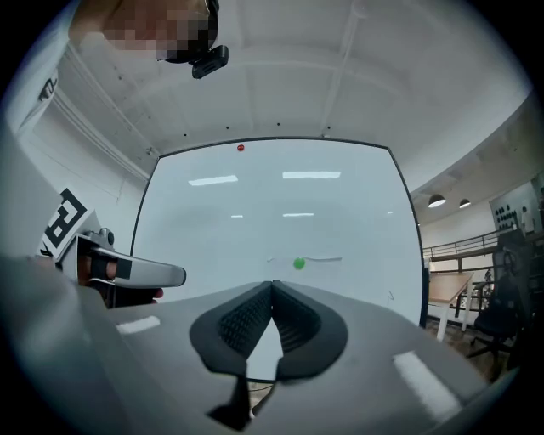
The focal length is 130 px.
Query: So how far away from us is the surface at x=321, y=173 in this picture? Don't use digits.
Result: Forty-three centimetres.
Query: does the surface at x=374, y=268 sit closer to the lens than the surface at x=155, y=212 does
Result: Yes.
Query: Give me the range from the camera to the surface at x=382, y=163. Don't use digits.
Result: Forty-four centimetres.
